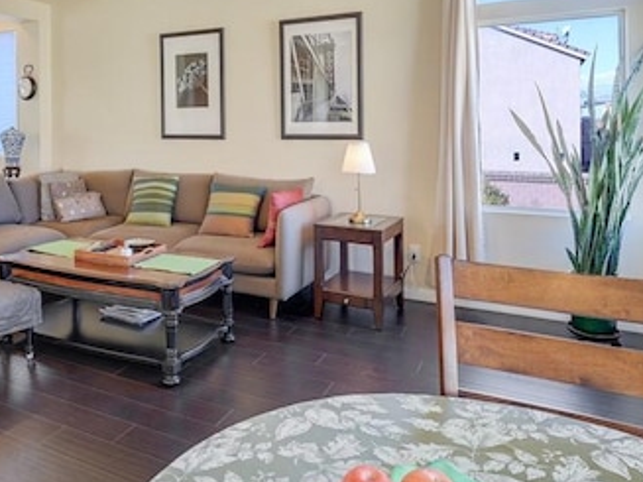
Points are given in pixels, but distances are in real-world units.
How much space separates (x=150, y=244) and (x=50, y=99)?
3.08 m

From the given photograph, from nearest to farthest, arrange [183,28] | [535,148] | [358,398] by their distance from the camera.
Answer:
[358,398] < [535,148] < [183,28]

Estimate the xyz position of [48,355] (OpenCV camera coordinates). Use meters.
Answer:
(-1.57, 0.66, 3.21)

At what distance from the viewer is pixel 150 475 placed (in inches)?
88.2

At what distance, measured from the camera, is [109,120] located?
5464mm

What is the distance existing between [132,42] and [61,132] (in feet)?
4.33

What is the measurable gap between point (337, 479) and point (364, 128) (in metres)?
3.80

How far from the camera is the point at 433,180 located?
4459 mm

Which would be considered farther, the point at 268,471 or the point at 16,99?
the point at 16,99

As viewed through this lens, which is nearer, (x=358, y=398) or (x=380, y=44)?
(x=358, y=398)

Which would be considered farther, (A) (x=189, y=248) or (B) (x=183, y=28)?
(B) (x=183, y=28)

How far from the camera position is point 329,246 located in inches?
183

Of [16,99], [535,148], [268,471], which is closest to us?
[268,471]

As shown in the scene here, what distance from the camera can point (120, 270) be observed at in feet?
10.4

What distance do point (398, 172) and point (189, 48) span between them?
2144 millimetres

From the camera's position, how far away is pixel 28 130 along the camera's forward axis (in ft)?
18.8

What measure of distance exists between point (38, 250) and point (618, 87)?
3.73m

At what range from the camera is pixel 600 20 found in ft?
13.1

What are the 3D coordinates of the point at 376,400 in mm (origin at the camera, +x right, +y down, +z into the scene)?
(102, 322, 1291)

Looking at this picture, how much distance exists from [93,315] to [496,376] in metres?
2.43

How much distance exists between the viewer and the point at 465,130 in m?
4.14

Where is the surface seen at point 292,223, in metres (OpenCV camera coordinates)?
(-0.22, -0.13, 3.98)

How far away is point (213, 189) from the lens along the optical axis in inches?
186
